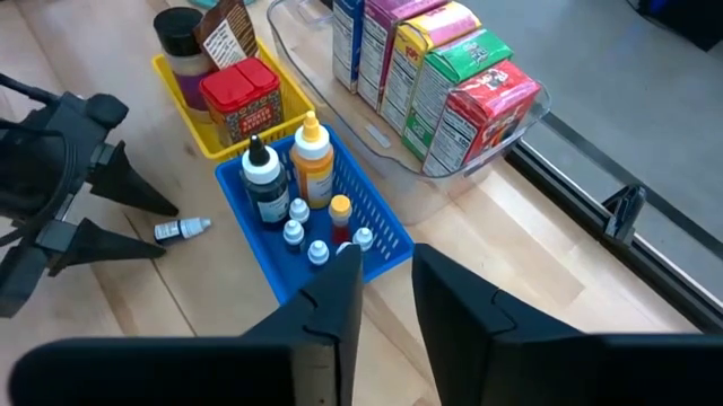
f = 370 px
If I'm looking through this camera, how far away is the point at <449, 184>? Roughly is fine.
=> Around 36 cm
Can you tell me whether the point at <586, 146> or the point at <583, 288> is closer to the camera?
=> The point at <583, 288>
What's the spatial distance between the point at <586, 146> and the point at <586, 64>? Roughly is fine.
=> Around 58 cm
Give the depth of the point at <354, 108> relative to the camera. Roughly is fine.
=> Around 44 cm
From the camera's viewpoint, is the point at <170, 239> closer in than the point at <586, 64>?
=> Yes
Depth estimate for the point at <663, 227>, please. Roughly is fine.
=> Around 147 cm
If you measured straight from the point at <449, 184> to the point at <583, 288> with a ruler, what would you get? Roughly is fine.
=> Around 16 cm
